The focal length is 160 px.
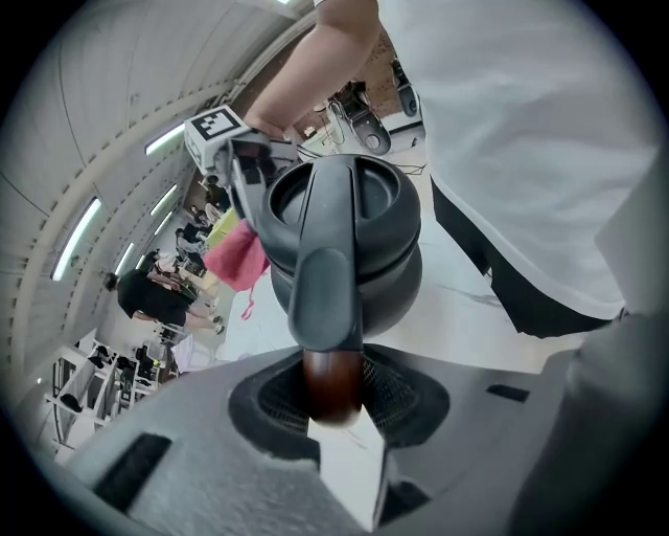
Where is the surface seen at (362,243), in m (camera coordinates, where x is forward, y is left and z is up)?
(0.085, -0.015, 0.013)

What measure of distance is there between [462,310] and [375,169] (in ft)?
0.721

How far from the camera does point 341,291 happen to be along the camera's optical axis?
73mm

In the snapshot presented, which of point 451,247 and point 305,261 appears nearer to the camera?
point 305,261

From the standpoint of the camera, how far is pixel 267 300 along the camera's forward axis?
0.441 metres

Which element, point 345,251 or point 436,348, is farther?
point 436,348

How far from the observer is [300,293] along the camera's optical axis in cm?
7.5

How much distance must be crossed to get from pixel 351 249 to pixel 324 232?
1.8 cm

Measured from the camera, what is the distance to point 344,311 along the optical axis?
70 mm

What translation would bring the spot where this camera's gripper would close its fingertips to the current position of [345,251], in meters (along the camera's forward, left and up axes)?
(-0.030, 0.002, 0.061)

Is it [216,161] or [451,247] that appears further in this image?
[451,247]

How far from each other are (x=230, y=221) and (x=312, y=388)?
8.739 ft

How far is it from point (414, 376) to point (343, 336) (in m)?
0.039

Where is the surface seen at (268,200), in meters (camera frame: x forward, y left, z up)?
(0.103, 0.047, 0.047)

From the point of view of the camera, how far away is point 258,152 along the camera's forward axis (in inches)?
6.82

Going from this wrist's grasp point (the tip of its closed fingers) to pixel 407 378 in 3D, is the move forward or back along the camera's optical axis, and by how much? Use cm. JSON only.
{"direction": "back", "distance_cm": 5.0}

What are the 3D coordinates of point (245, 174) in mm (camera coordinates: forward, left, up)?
(162, 109, 112)

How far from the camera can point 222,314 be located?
238.8 cm

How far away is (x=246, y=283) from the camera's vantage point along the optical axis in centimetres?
17.8

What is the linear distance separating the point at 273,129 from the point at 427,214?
1.079 ft

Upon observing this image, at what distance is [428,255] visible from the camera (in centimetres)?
25.6

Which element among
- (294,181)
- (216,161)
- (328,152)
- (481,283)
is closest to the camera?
(294,181)

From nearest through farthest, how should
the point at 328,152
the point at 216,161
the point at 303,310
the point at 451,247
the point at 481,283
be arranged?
the point at 303,310
the point at 216,161
the point at 481,283
the point at 451,247
the point at 328,152

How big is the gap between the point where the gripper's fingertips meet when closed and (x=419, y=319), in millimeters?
161

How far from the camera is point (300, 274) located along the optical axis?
0.078 metres

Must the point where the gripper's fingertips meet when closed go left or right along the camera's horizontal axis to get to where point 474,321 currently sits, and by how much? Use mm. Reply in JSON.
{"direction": "right", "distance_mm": 185}

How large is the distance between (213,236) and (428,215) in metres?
2.947
